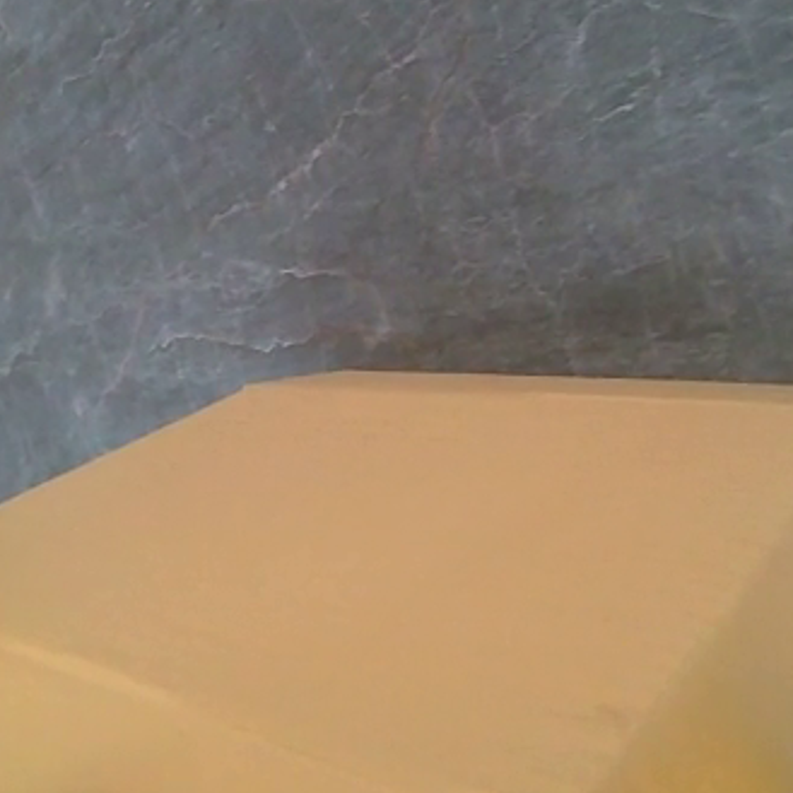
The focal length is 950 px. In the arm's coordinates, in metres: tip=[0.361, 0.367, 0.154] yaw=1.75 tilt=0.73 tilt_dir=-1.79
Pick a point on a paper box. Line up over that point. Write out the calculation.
Paper box: at (415, 570)
Where the gripper would land: (486, 667)
Error right in the image ≈ -0.025 m
Error up in the image ≈ -0.001 m
Image right, in the arm's axes = (cos(yaw), sin(yaw)) = (cos(1.75), sin(1.75)) = (-0.178, 0.984)
Image up, in the arm's axes = (-sin(yaw), cos(yaw)) = (-0.984, -0.178)
Move = error right * image right + error up * image up = -0.025 * (-0.178, 0.984) + (-0.001) * (-0.984, -0.178) = (0.005, -0.024) m
Target = tip + move = (0.361, 0.367) + (0.005, -0.024) = (0.366, 0.343) m
Distance to move = sqrt(0.005^2 + (-0.024)^2) = 0.025 m
Lined up before moving (within 0.02 m)? 0.025 >= 0.02, so no
